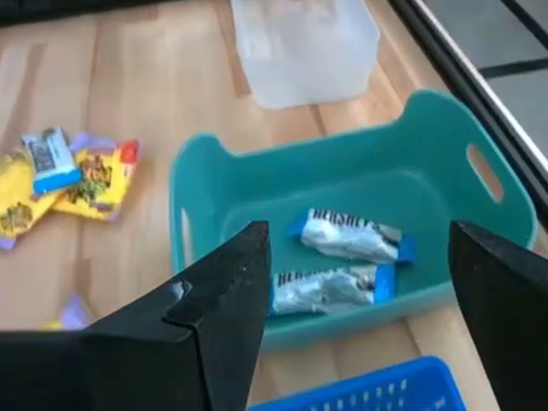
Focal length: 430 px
(1) How far must the jaws travel forward to reach the level of the teal bin @ (390, 173)?
Solution: 24 cm
(2) In the camera's picture, would you move the gripper up or down to point at the blue basket @ (413, 385)?
Solution: down
(3) Would a move to the left bring the gripper in line with the blue basket @ (413, 385)? Write 1 for yes and 0 for no.
Solution: 0
(4) lateral offset of the yellow Sour Patch packet @ (104, 157) from the gripper fingers?
Solution: 20 cm left
(5) I need to center on the teal bin @ (390, 173). Shift left or right?
Solution: right
(6) How far in front of the end effector tip, along its axis, is the blue basket @ (413, 385)?
Solution: 8 cm
(7) Determine the axial distance between the fingertips and the yellow Sour Patch packet @ (104, 157).
Solution: 24 cm
